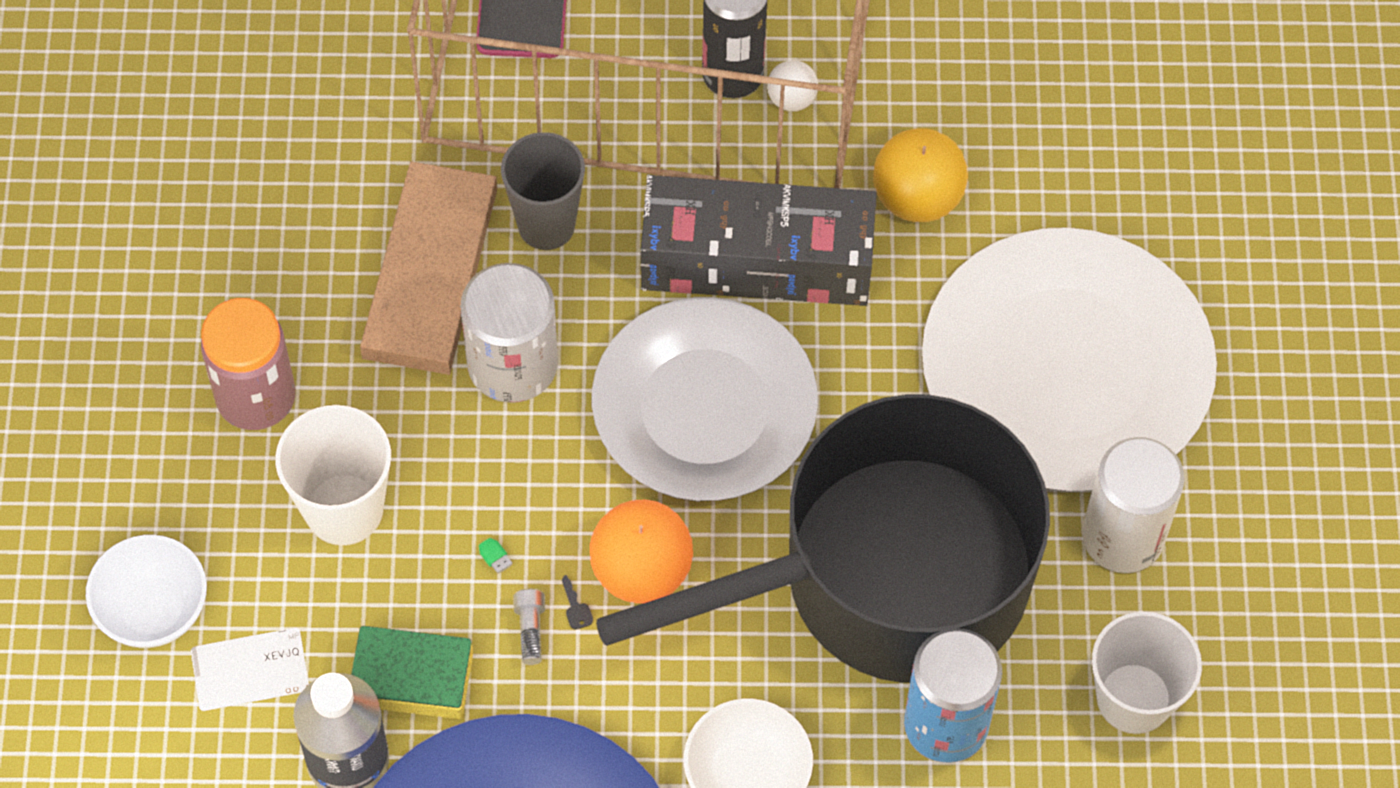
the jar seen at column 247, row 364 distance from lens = 265 cm
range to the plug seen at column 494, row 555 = 270 cm
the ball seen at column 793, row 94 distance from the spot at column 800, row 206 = 13 cm
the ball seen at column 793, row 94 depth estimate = 286 cm
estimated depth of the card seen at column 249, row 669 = 266 cm
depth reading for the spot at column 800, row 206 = 277 cm
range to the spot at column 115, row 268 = 282 cm
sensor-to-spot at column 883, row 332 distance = 280 cm
